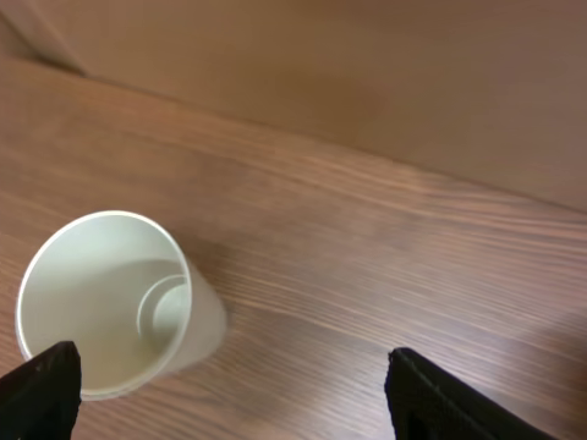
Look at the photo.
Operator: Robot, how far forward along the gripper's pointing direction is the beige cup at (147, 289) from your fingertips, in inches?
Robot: 8.1
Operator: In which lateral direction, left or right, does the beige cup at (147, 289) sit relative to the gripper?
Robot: left
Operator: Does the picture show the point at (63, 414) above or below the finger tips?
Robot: below
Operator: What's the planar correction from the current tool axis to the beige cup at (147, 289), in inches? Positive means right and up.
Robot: (-3.0, -5.0)
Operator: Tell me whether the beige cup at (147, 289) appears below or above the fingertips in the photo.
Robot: above
